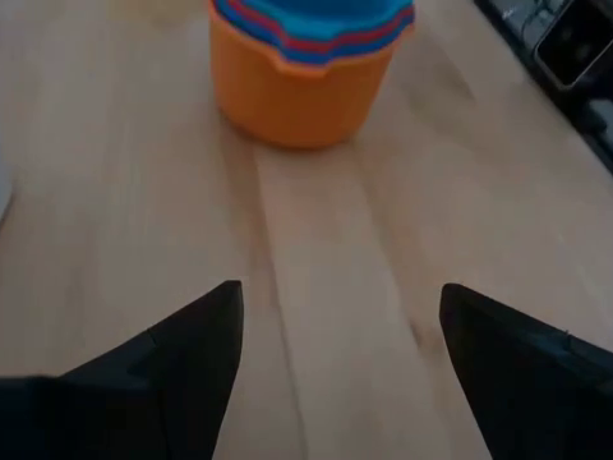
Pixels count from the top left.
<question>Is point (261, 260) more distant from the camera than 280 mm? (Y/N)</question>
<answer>N.</answer>
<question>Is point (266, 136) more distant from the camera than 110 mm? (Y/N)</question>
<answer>Y.</answer>
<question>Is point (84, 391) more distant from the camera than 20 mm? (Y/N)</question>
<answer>Y.</answer>
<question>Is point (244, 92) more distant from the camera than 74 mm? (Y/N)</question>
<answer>Y.</answer>
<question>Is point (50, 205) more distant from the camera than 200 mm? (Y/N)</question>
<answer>N.</answer>
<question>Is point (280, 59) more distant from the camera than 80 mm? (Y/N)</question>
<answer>Y.</answer>
